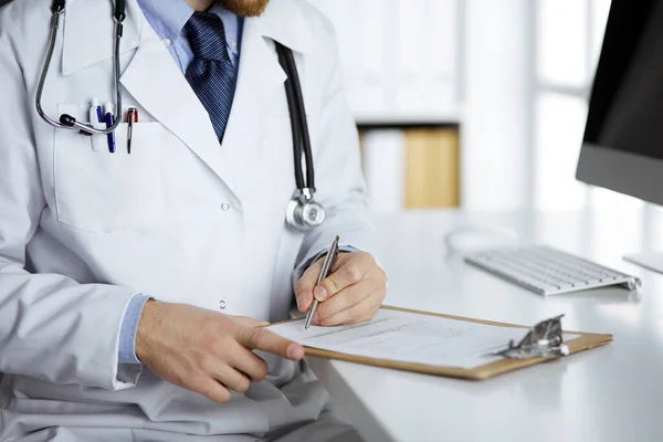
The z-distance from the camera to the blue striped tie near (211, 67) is 1.610 meters.
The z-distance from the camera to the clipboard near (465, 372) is 1.252 meters.
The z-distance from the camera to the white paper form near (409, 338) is 1.358 meters.
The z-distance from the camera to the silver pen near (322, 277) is 1.464 meters.
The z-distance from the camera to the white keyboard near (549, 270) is 1.668 meters.
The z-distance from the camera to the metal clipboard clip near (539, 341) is 1.318 meters.
